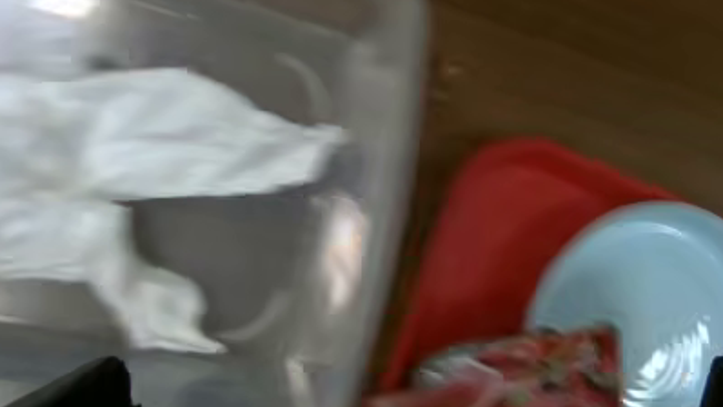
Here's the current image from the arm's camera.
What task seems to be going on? Possibly tidying up or sorting items on a table
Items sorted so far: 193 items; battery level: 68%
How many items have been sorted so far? 193 items
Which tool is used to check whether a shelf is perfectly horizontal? A spirit level
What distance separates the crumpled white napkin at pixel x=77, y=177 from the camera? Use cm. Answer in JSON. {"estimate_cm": 26.1}
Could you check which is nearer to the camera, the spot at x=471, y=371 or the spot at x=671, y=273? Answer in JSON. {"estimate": "spot at x=471, y=371"}
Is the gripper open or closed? The gripper looks open, with its dark tips far apart at the edges of the view.
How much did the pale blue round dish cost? Can't tell from the photo
